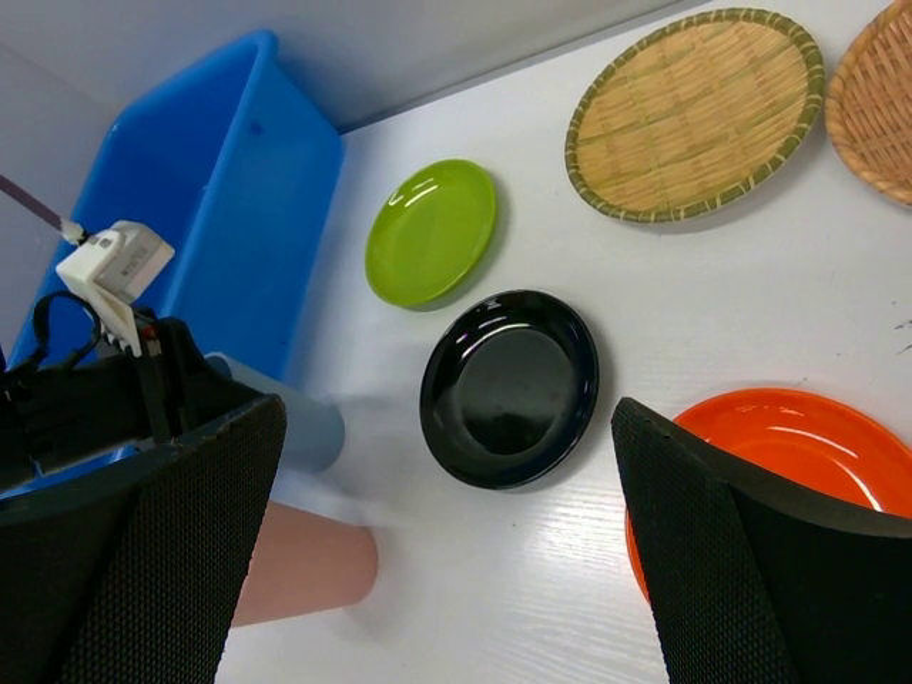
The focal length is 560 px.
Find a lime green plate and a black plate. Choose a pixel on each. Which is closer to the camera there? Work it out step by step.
Lime green plate: pixel (432, 231), depth: about 52.7 cm
Black plate: pixel (510, 376), depth: about 42.1 cm
Depths: 42.1 < 52.7
Answer: black plate
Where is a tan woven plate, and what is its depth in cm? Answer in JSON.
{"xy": [869, 103], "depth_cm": 33.3}
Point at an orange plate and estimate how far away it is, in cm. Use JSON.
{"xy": [802, 435], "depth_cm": 30.1}
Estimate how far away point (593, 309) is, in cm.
40.8
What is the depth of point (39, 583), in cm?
6.5
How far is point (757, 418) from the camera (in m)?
0.314
